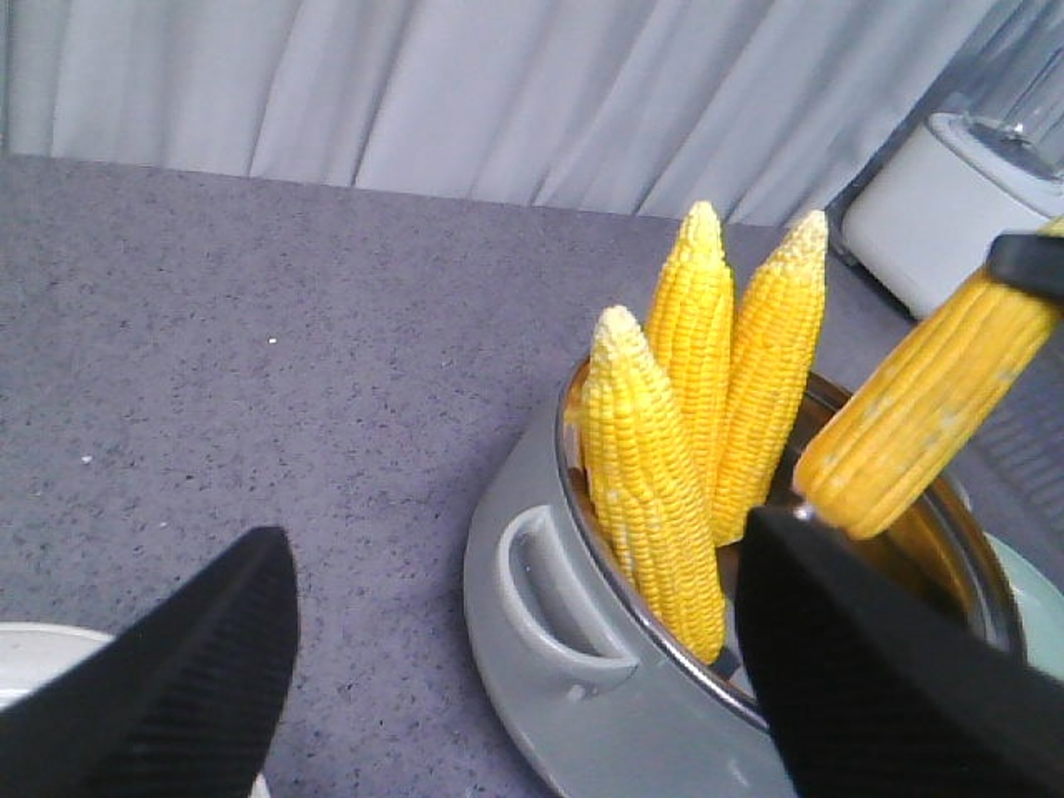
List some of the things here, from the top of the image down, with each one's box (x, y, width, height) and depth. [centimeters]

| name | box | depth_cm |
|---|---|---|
| white appliance | [843, 113, 221, 205] | 85.6 |
| gray metal pot | [464, 364, 560, 434] | 32.1 |
| white plate | [0, 622, 269, 176] | 32.0 |

